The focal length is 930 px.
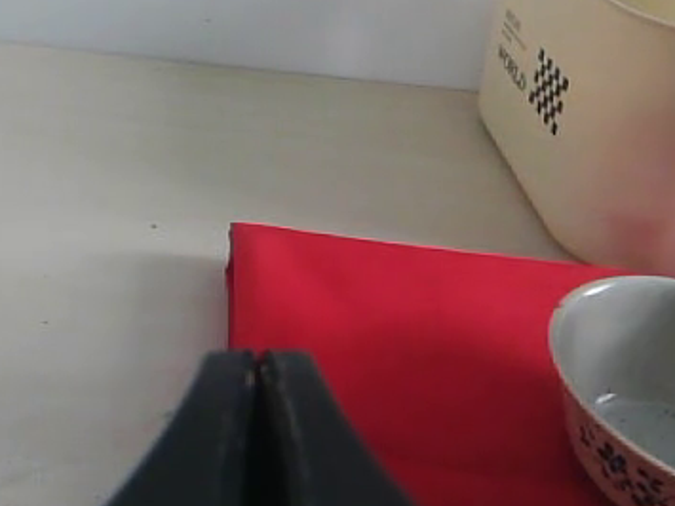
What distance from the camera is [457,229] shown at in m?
0.544

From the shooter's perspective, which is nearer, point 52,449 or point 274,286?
point 52,449

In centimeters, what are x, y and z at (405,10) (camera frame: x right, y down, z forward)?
(5.0, -17.5, 67.2)

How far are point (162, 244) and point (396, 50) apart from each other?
290 millimetres

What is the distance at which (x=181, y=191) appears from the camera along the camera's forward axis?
1.729ft

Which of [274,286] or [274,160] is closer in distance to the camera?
[274,286]

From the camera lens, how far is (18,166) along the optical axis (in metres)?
0.522

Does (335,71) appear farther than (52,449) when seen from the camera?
Yes

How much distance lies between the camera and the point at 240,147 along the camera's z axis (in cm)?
58.4

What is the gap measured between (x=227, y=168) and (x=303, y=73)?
167 millimetres

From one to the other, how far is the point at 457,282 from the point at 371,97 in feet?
0.820

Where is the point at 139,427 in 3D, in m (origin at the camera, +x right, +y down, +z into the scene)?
(-0.079, 0.069, 0.378)

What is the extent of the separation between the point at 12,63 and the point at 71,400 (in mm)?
337

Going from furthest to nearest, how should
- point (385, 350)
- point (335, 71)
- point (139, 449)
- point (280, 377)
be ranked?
1. point (335, 71)
2. point (385, 350)
3. point (139, 449)
4. point (280, 377)

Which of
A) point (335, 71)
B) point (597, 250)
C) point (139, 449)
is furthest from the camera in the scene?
point (335, 71)

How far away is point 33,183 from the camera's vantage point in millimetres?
510

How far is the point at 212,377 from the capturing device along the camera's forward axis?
0.348ft

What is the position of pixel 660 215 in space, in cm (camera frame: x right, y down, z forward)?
(16.4, -2.0, 49.7)

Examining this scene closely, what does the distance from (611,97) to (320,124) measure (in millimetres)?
210

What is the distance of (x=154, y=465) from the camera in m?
0.087

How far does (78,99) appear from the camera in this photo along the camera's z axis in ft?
1.983

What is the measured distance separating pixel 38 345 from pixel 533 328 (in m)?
0.223

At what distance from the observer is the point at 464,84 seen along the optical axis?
0.711 meters
